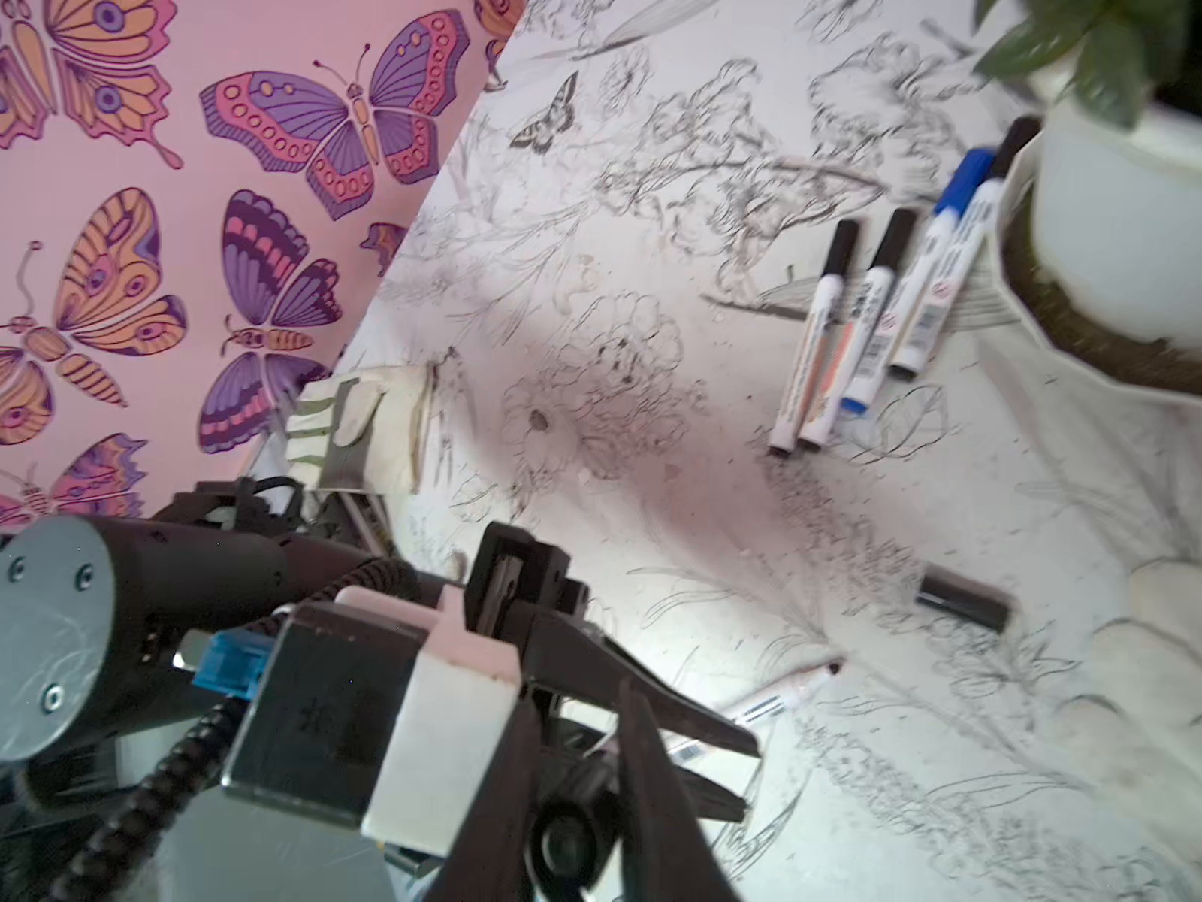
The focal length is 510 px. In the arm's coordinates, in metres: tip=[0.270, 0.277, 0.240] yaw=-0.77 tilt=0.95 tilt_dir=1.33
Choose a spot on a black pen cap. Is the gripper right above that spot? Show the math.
Black pen cap: at (901, 223)
Where the gripper would land: (813, 651)
Offset right in the image ≈ 0.078 m
Offset up in the image ≈ 0.212 m
Image right, in the arm's axes = (cos(yaw), sin(yaw)) = (cos(-0.77), sin(-0.77)) = (0.718, -0.696)
Image up, in the arm's axes = (-sin(yaw), cos(yaw)) = (0.696, 0.718)
Move = offset right × image right + offset up × image up = 0.078 × (0.718, -0.696) + 0.212 × (0.696, 0.718) = (0.204, 0.098) m
Goal = tip + move = (0.270, 0.277) + (0.204, 0.098) = (0.474, 0.375) m
Distance to move = √(0.204² + 0.098²) = 0.226 m
Lined up (within 0.02 m)? 0.226 ≥ 0.02, so no
